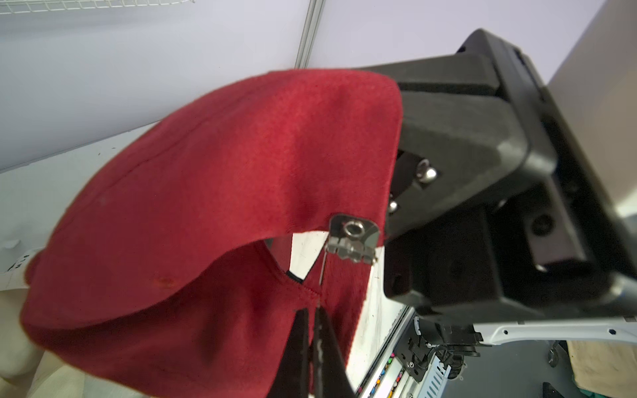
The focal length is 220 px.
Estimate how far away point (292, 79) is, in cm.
6.4
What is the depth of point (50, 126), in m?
0.429
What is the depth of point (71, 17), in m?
0.351
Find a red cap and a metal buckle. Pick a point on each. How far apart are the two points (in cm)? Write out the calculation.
Red cap: at (223, 192), depth ≈ 6.4 cm
Metal buckle: at (353, 238), depth ≈ 6.9 cm
Offset across the image ≈ 4.0 cm
Depth offset = 6.9 − 6.4 = 0.5 cm
Total distance = √(offset across the image² + depth offset²) = √(4.0² + 0.5²) = 4.0 cm
